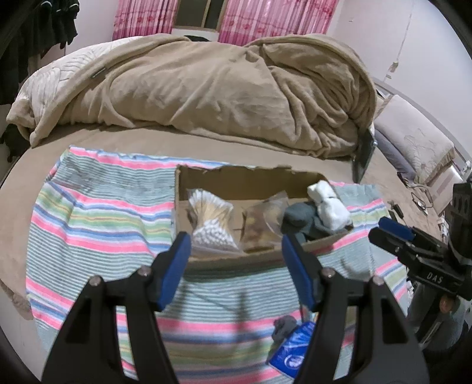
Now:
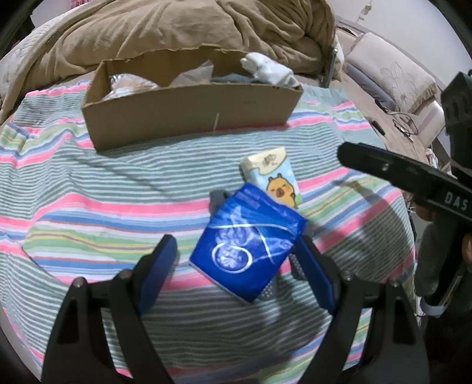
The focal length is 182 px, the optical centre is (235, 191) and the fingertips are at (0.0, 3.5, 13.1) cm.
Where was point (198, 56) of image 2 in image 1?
[271, 176]
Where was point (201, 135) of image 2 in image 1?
[272, 265]
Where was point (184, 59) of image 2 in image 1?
[259, 177]
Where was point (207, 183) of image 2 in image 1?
[275, 307]
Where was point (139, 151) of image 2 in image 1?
[223, 280]
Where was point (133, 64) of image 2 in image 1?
[210, 176]
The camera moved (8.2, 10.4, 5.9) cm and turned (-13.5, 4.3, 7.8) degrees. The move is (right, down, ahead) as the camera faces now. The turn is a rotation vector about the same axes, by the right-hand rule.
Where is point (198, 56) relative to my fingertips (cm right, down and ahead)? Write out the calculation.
Same point in image 1: (271, 176)
Lens distortion: too large to triangulate
Depth ≈ 21.0 cm
Right of the camera ≈ -5.5 cm
Down from the camera ≈ -19.8 cm
From the fingertips = (right, down, depth) − fingertips = (-5.5, -19.8, 21.0) − (0.0, 3.5, 13.1) = (-5.5, -23.3, 7.9) cm
Between the fingers? no
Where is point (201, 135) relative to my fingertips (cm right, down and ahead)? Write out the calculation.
Same point in image 1: (272, 265)
Lens distortion: too large to triangulate
Depth ≈ 19.5 cm
Right of the camera ≈ -3.8 cm
Down from the camera ≈ -6.3 cm
From the fingertips = (right, down, depth) − fingertips = (-3.8, -6.3, 19.5) − (0.0, 3.5, 13.1) = (-3.8, -9.8, 6.4) cm
Between the fingers? no
